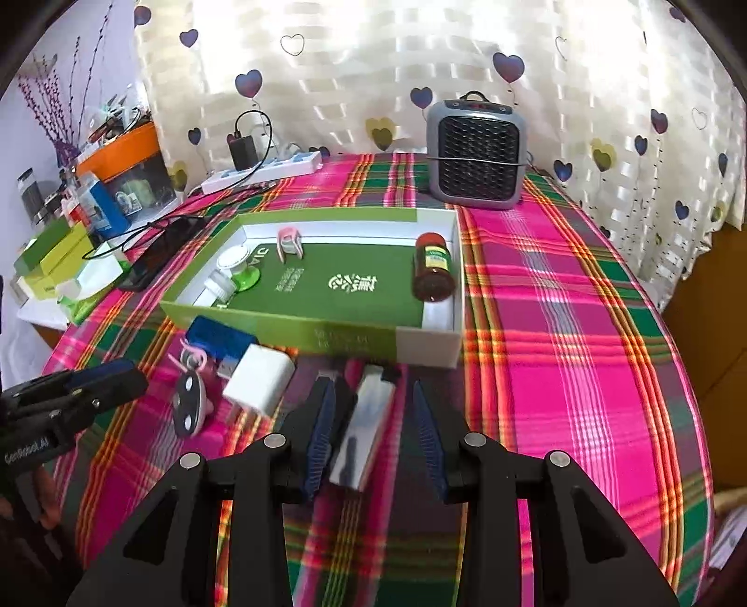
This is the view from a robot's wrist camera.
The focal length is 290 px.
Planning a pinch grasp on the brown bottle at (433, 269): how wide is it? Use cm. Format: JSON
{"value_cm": 2.6}
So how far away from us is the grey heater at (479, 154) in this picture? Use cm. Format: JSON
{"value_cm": 26.7}
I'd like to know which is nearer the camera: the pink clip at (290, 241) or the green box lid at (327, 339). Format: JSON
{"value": "green box lid"}
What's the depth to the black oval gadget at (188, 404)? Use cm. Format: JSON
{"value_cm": 14.9}
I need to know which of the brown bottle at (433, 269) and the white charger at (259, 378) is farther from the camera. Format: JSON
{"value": "brown bottle"}
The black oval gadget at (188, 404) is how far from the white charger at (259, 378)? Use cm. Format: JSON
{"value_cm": 5.4}
